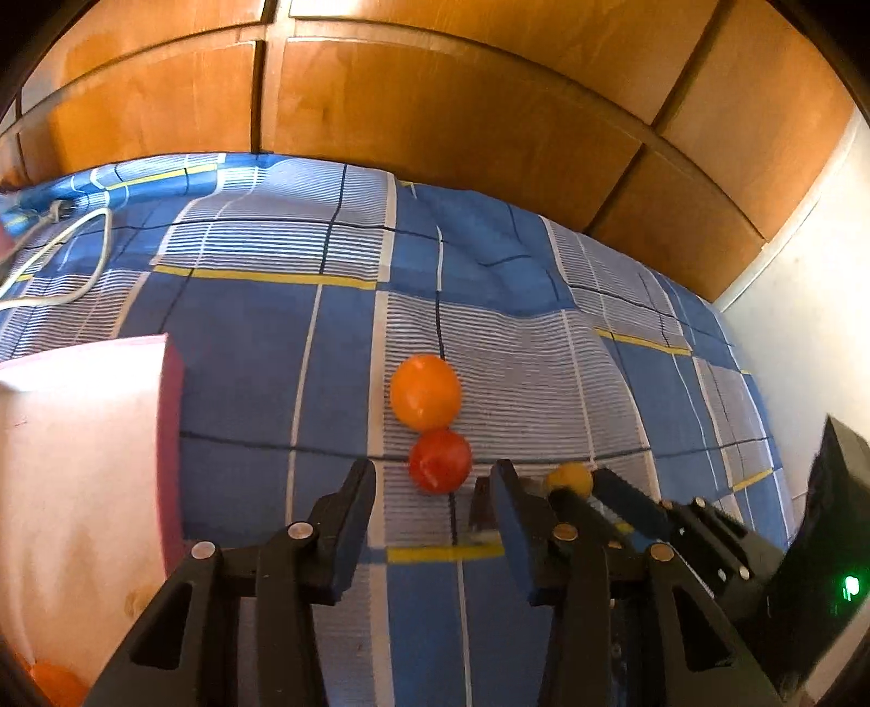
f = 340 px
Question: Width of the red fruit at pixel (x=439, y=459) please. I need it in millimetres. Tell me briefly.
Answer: The width across the red fruit at pixel (x=439, y=459) works out to 28 mm.

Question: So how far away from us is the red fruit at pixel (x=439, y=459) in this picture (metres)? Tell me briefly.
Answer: The distance between the lens and the red fruit at pixel (x=439, y=459) is 0.145 m.

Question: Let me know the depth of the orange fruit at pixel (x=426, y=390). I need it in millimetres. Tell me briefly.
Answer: The z-distance from the camera to the orange fruit at pixel (x=426, y=390) is 154 mm.

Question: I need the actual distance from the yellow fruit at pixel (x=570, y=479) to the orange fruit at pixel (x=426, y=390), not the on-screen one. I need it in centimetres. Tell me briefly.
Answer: The yellow fruit at pixel (x=570, y=479) and the orange fruit at pixel (x=426, y=390) are 8.7 cm apart.

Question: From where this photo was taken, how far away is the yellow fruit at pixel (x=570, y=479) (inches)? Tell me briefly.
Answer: In this image, the depth of the yellow fruit at pixel (x=570, y=479) is roughly 6.2 in.

